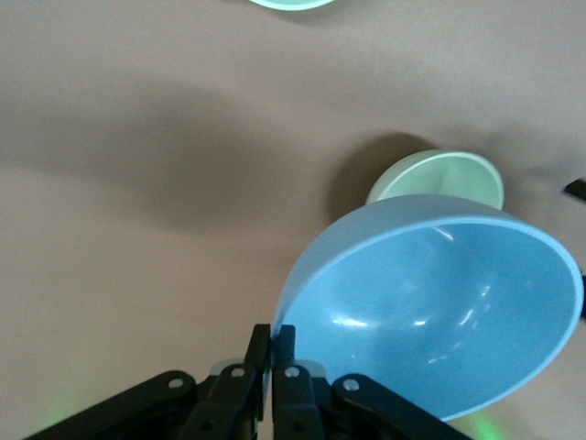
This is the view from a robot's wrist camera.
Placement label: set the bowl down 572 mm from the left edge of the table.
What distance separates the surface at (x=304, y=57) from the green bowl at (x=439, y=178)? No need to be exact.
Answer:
Just about 17 centimetres.
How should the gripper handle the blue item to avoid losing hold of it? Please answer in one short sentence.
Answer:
It should grip the rim firmly between both fingers and move slowly.
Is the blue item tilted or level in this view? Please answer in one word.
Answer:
Tilted
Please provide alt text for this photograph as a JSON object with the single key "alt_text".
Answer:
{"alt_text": "A black robotic gripper at the rim of a tilted light blue bowl, with a pale green bowl behind it on a plain, light surface."}
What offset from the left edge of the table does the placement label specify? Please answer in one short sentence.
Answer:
The label specifies an offset of 572 mm.
